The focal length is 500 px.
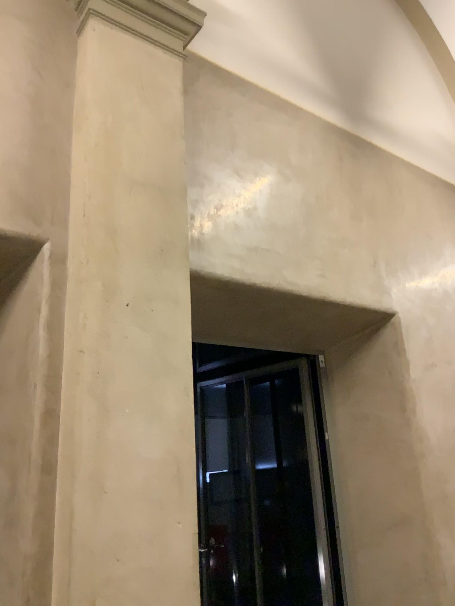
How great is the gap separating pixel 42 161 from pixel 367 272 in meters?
2.35

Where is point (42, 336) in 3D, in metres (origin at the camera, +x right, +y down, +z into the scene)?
(-0.78, 0.17, 2.14)

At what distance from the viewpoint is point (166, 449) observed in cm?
207

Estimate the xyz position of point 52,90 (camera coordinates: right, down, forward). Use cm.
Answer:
(-86, -102, 247)

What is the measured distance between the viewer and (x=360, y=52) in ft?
15.1

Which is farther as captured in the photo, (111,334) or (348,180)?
(348,180)

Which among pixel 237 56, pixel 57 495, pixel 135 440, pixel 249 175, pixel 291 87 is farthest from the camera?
pixel 291 87

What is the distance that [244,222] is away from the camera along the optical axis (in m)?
3.05

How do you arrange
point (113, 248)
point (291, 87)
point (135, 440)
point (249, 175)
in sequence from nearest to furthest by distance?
1. point (135, 440)
2. point (113, 248)
3. point (249, 175)
4. point (291, 87)

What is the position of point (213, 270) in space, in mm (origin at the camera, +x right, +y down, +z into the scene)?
(-73, -149, 2795)

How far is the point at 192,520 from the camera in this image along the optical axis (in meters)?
2.09

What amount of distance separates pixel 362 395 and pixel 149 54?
2.70 m

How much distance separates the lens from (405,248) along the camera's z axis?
13.3 ft

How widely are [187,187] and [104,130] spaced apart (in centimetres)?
61

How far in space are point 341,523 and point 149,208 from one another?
2661 mm

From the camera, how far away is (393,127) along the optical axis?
4.53 m

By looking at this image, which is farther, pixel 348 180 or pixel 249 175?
pixel 348 180

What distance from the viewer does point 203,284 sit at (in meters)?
2.79

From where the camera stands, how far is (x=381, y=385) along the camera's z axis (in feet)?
12.1

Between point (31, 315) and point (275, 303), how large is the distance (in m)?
1.49

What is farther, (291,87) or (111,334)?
(291,87)

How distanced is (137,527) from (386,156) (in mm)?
3615

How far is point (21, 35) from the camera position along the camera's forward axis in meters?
2.43
